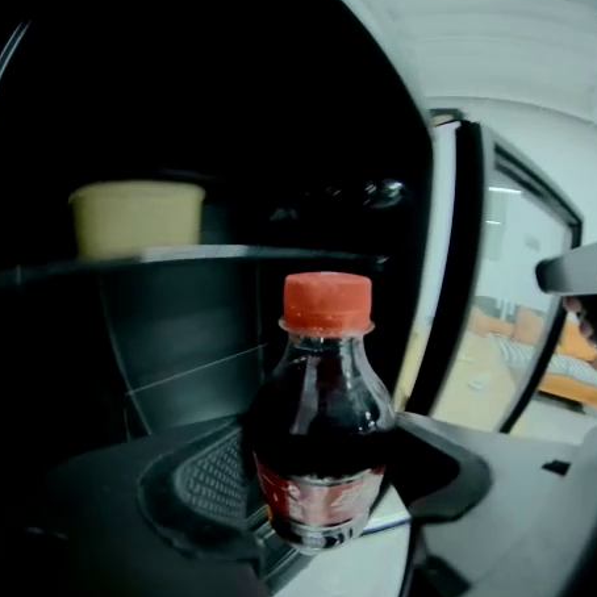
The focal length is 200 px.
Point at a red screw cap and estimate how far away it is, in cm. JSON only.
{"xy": [328, 301], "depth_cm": 8.0}
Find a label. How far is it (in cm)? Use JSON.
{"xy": [313, 492], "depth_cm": 7.7}
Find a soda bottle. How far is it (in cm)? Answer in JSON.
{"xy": [322, 413], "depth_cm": 7.9}
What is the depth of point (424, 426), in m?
0.083
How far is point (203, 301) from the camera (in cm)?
34.9
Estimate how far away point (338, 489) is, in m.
0.077
